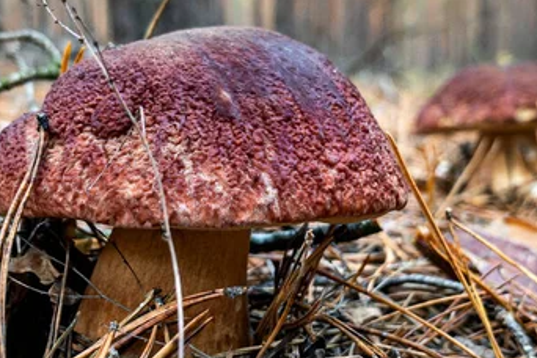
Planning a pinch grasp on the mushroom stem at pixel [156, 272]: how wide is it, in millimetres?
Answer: Roughly 44 millimetres.
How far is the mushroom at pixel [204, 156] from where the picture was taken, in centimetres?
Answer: Roughly 18.5 centimetres from the viewpoint.
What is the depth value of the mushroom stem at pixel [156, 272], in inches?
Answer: That's 8.6 inches.
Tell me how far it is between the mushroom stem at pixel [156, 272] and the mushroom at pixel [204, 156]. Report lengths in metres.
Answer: The distance is about 0.049 metres.
